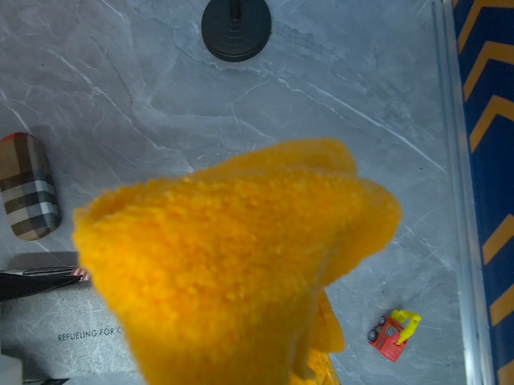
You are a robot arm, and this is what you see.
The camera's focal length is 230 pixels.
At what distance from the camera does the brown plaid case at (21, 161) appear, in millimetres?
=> 351
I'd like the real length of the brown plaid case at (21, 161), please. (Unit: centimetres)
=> 15.8
